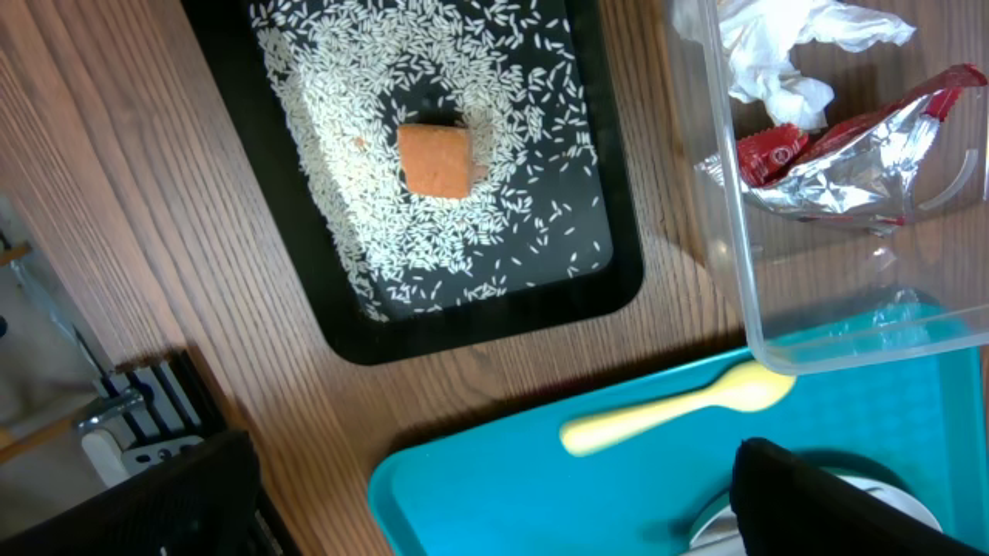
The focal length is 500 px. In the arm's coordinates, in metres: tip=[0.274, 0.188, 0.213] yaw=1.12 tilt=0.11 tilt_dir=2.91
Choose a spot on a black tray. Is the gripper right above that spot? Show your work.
Black tray: pixel (368, 342)
Spot straight below the gripper: (504, 212)
Error right in the picture ≈ -0.084 m
Error up in the picture ≈ -0.081 m
Picture right, in the arm's axes = (cos(yaw), sin(yaw)) = (cos(1.12), sin(1.12)) = (0.436, 0.900)
Picture up, in the arm's axes = (-sin(yaw), cos(yaw)) = (-0.900, 0.436)
Move = error right × picture right + error up × picture up = -0.084 × (0.436, 0.900) + (-0.081) × (-0.900, 0.436) = (0.036, -0.111) m
Goal = tip + move = (0.274, 0.188) + (0.036, -0.111) = (0.310, 0.077) m
Length of the move = √(0.036² + (-0.111)²) = 0.117 m
Lined up (within 0.02 m)? 0.117 ≥ 0.02, so no
